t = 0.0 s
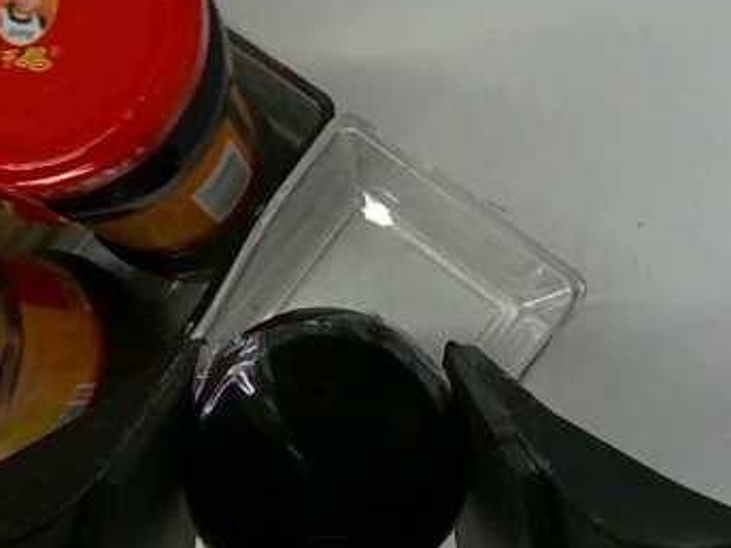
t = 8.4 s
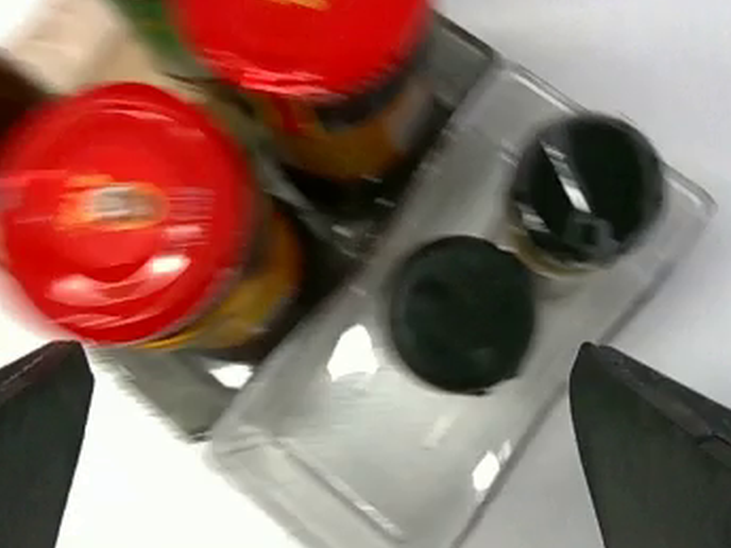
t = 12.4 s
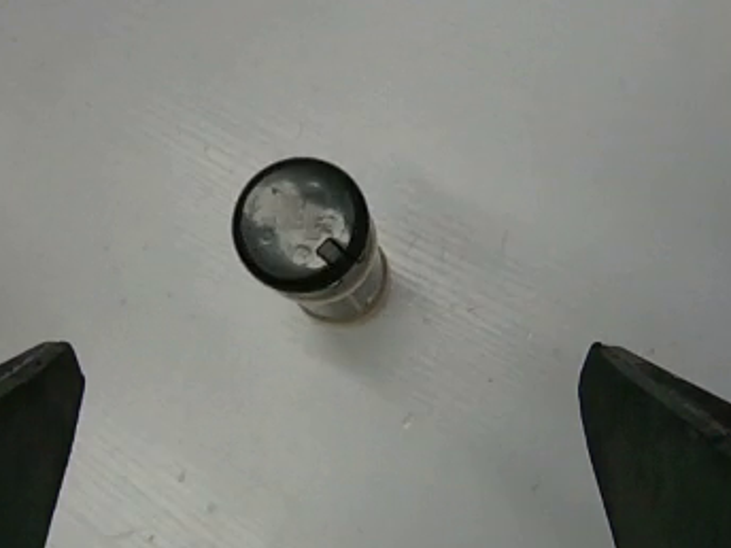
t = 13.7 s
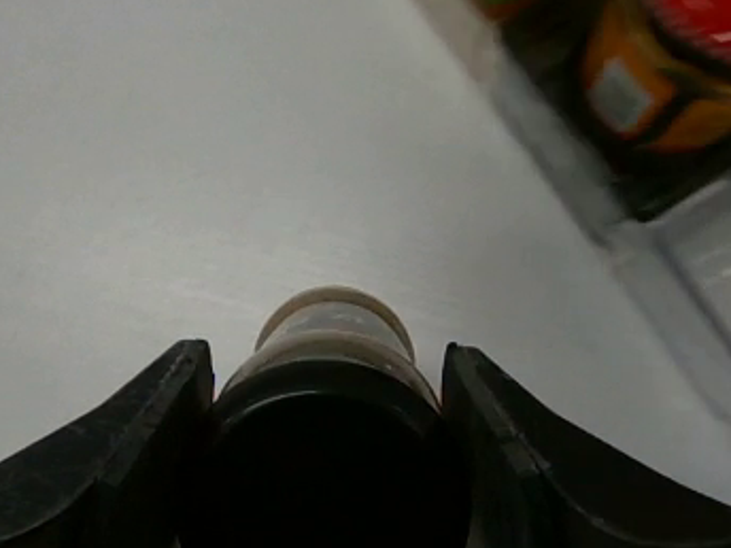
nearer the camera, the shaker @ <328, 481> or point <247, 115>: the shaker @ <328, 481>
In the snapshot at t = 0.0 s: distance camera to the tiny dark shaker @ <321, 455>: 11.5 cm
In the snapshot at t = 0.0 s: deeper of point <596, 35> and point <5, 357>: point <596, 35>
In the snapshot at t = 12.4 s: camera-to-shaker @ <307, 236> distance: 23.8 cm
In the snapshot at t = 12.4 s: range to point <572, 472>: 32.3 cm
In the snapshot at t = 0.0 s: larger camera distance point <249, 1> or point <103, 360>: point <249, 1>
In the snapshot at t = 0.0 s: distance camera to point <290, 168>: 22.0 cm
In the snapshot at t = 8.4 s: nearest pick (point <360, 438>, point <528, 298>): point <528, 298>
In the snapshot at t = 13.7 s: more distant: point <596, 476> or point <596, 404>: point <596, 404>
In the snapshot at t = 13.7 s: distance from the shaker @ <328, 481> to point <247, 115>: 24.8 cm
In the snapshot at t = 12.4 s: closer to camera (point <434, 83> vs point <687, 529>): point <687, 529>
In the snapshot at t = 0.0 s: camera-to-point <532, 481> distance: 8.6 cm
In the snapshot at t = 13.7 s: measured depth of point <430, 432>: 11.3 cm
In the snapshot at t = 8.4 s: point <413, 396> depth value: 31.9 cm
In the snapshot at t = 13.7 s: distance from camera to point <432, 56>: 33.8 cm
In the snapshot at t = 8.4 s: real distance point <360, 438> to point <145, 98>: 16.6 cm
